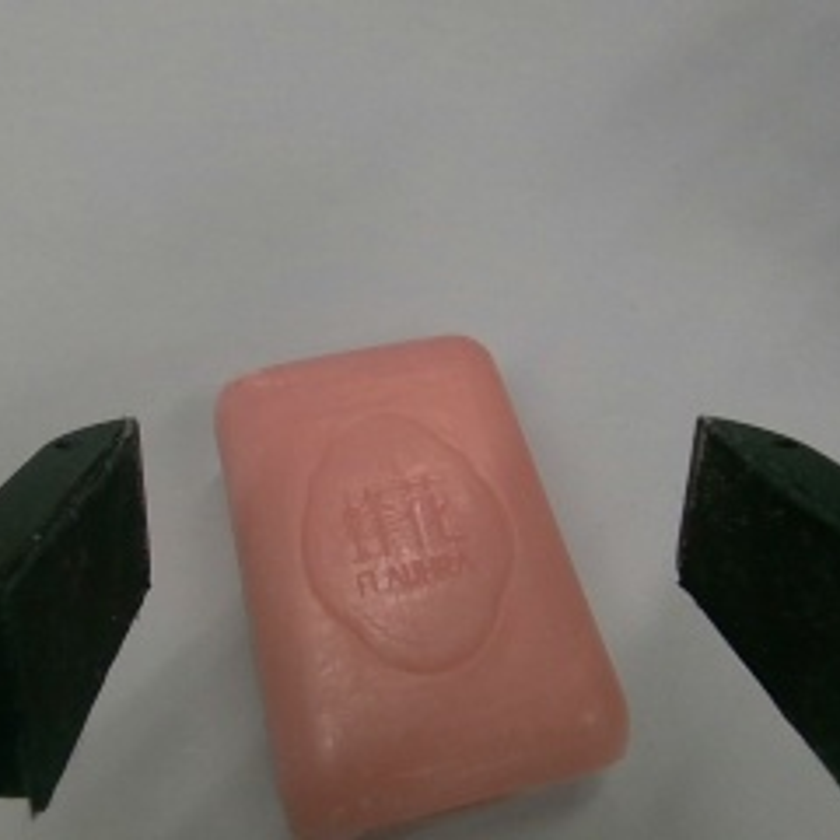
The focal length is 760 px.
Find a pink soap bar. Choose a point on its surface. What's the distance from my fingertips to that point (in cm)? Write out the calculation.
Where the fingertips would meet: at (401, 470), depth ~ 11.4 cm
Pink soap bar: at (435, 673), depth ~ 10.9 cm
Forward = object depth - fingertip depth = 10.9 - 11.4 = -0.5 cm
Right of the fingertips ~ 0.5 cm
Down from the fingertips ~ 2.9 cm
Distance = sqrt(forward**2 + right**2 + down**2) = sqrt((-0.5)**2 + 0.5**2 + 2.9**2) = 3.0 cm
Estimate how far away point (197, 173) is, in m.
0.20
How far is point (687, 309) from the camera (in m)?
0.17
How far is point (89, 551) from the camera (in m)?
0.08
